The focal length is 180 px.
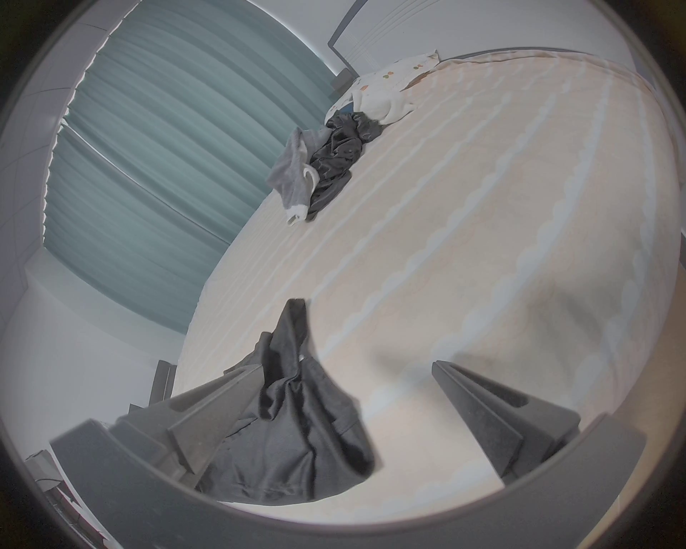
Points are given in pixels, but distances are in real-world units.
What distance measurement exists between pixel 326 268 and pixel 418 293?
13.9 centimetres

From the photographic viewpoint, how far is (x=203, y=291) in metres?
1.239

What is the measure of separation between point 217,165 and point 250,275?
134.1 cm

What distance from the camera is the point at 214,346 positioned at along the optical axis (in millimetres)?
445

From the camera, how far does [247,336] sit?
32.4 cm

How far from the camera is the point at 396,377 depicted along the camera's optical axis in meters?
0.123

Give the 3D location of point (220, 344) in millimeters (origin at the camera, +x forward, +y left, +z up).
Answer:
(413, 317, -182)

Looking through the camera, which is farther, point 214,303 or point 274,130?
point 274,130

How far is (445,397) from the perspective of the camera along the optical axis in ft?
0.311

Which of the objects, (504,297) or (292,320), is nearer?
(504,297)

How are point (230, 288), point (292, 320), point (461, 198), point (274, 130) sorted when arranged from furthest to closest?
point (274, 130), point (230, 288), point (292, 320), point (461, 198)

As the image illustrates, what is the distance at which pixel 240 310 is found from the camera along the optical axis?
16.21 inches

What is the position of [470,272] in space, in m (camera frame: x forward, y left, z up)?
(0.123, -0.097, 0.002)

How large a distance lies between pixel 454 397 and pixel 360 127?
1.738 ft

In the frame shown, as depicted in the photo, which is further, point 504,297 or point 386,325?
point 386,325

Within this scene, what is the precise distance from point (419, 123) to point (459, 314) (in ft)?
1.242

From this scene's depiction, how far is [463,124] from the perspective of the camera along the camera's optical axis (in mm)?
202

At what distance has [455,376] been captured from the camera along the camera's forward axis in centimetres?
6.9

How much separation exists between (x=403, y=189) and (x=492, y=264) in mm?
155

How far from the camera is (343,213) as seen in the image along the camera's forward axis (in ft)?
0.972

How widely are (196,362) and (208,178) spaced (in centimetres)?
141.4

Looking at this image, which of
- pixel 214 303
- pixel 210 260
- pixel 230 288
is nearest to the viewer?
pixel 230 288

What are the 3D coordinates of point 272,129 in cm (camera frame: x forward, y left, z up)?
(116.6, 54.7, 112.6)
